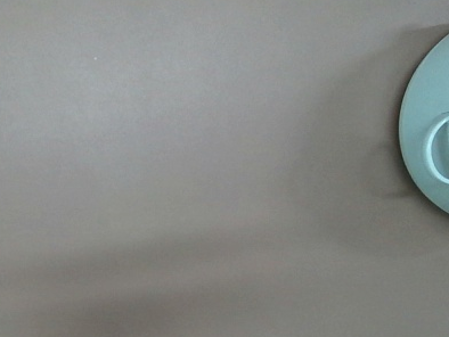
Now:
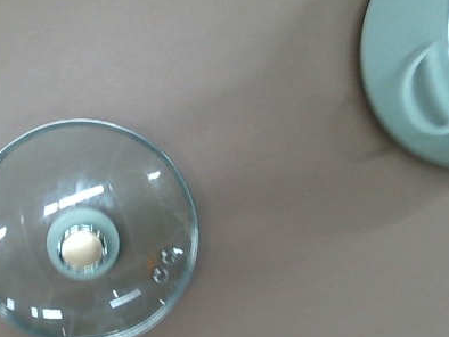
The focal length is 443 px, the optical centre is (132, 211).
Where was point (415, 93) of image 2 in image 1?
[435, 148]
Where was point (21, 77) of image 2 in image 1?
[120, 70]
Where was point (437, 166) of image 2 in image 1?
[448, 217]
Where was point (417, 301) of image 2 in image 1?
[407, 328]
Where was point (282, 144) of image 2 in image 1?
[319, 169]
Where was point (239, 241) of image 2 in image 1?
[266, 242]
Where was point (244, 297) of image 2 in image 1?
[260, 290]
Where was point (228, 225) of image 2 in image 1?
[260, 227]
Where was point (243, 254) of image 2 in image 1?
[267, 253]
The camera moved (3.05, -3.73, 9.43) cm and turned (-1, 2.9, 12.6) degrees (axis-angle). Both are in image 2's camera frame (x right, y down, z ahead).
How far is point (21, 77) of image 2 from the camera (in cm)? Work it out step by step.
Same point in image 1: (120, 70)
Lens distortion: small
Corrected for the turn = (120, 70) rotated by (1, -2.9, -12.6) degrees = (66, 69)
Disparity in x = 66 - 21 = 45 px
Pixels from centre = 66 - 132 = -66 px
Depth = (focal length · move right - pixels from centre · move ahead) / disparity = (443 · 3.05 - (-66) · 9.43) / 45 = (1351.15 - (-622.38)) / 45 = 1973.53 / 45 = 43.9 cm
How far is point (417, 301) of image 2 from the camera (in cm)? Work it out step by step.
Same point in image 1: (407, 328)
Lens distortion: small
Corrected for the turn = (407, 328) rotated by (1, -2.9, -12.6) degrees = (393, 258)
Disparity in y = 258 - 301 = -43 px
Pixels from centre = 258 - 211 = 47 px
Depth = (focal length · move down - pixels from centre · move ahead) / disparity = (443 · (-3.73) - 47 · 9.43) / (-43) = (-1652.39 - 443.21) / (-43) = -2095.6 / (-43) = 48.7 cm
